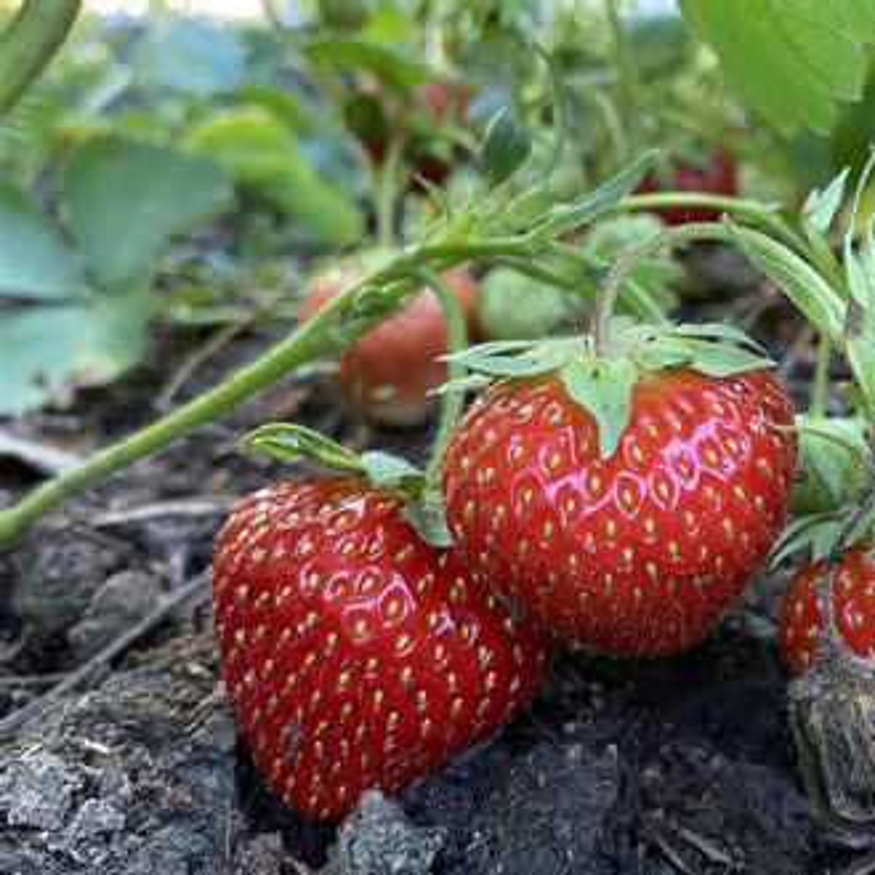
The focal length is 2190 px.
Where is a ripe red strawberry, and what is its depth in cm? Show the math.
Position in the image: (623, 503)
Opposite edges: (450, 522), (791, 480)
Span in the image = √((791 − 450)² + (522 − 480)²) = 344 px
Physical span ≈ 3.5 cm
Depth = focal length × physical span ÷ span in the image = 2190 × 3.5 ÷ 344 = 22.3 cm
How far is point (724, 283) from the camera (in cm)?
38.5
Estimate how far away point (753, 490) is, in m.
0.23
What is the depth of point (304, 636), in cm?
23.5
